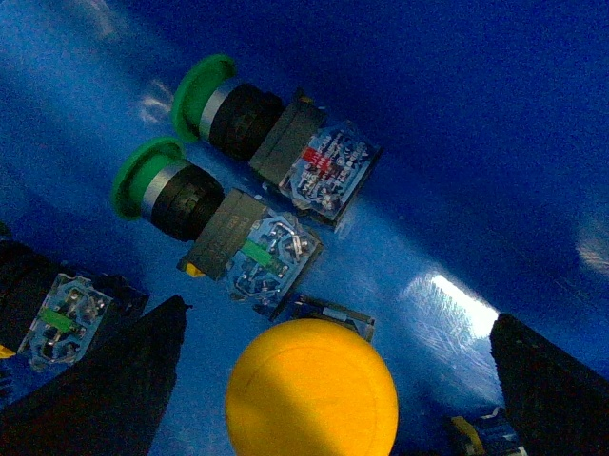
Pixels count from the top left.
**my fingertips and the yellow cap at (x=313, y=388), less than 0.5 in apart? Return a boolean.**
false

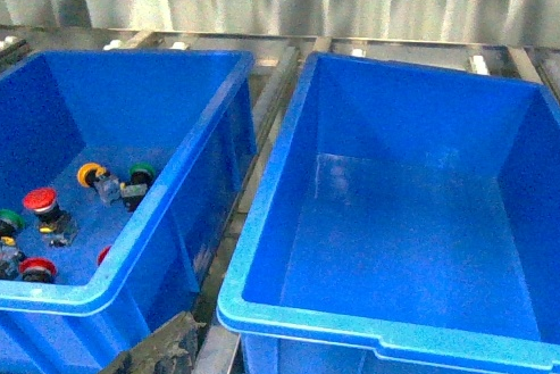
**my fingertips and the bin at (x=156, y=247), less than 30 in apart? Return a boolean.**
true

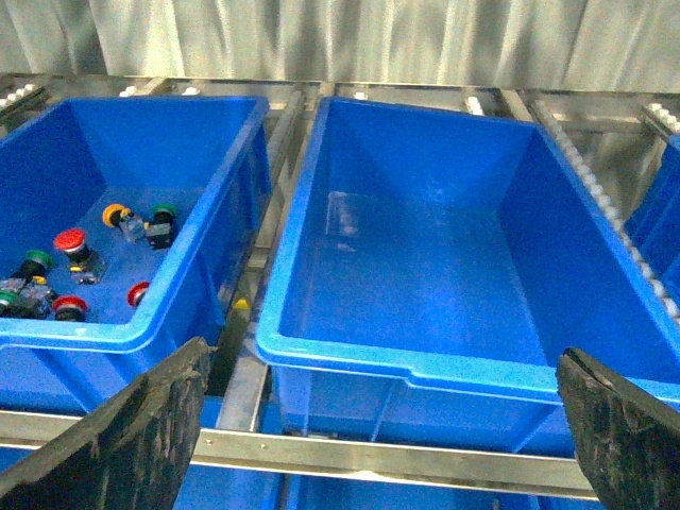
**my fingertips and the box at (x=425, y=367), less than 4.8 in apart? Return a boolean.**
false

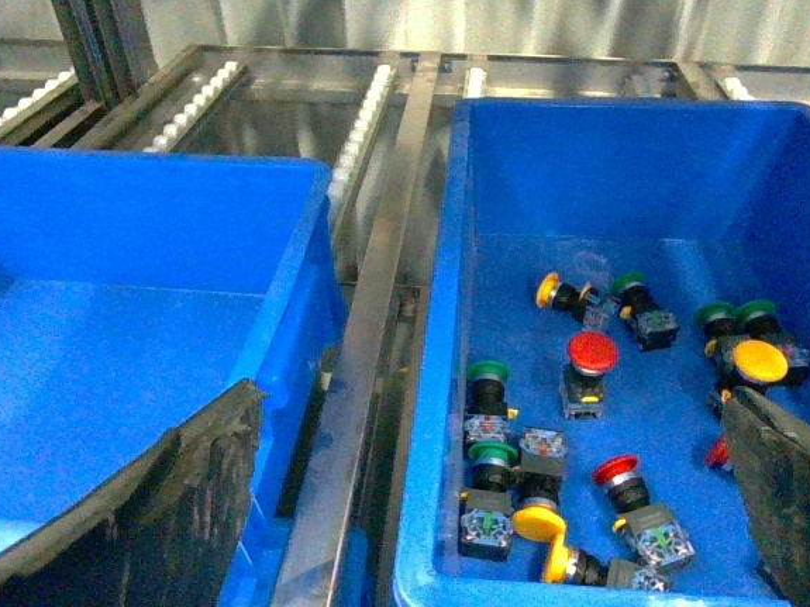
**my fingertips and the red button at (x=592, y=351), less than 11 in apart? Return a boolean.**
false

